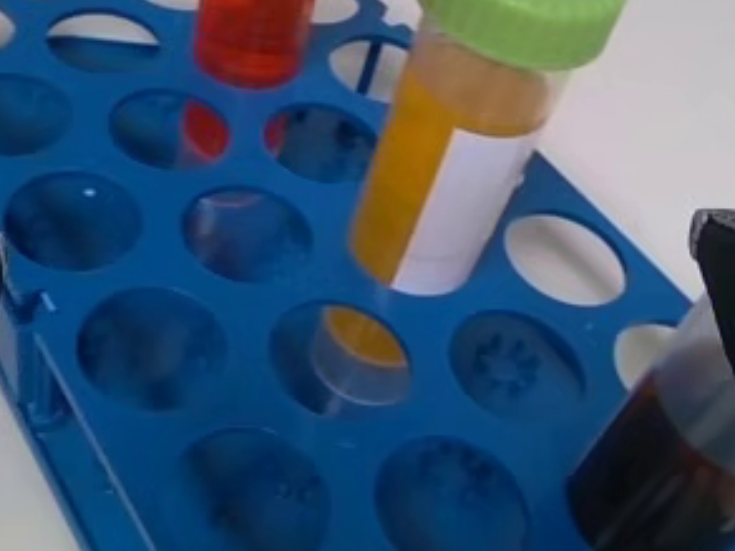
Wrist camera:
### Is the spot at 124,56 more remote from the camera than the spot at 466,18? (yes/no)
Yes.

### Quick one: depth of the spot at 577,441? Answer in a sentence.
The spot at 577,441 has a depth from the camera of 20.0 cm.

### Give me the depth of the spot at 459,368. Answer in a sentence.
The spot at 459,368 sits 20.7 cm from the camera.

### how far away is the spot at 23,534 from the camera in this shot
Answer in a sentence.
The range from the camera to the spot at 23,534 is 20.4 cm.

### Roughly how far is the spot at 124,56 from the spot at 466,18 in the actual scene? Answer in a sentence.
Measured point to point, the spot at 124,56 and the spot at 466,18 are 12.3 cm apart.

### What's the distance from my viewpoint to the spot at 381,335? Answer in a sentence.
The scene depth at the spot at 381,335 is 20.7 cm.

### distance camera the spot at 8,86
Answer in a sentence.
The spot at 8,86 lies at roughly 22.6 cm from the camera.

